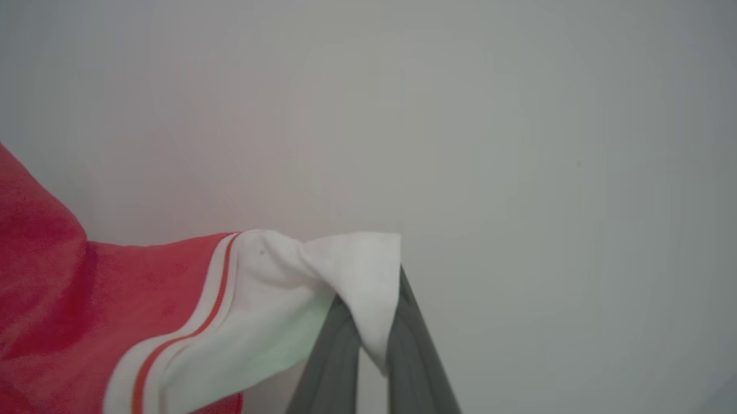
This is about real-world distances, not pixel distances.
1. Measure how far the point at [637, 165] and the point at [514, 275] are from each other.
around 12.8 centimeters
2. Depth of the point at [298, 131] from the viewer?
around 25.4 centimeters
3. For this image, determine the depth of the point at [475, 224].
around 24.6 centimeters
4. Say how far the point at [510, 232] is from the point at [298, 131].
around 20.0 centimeters
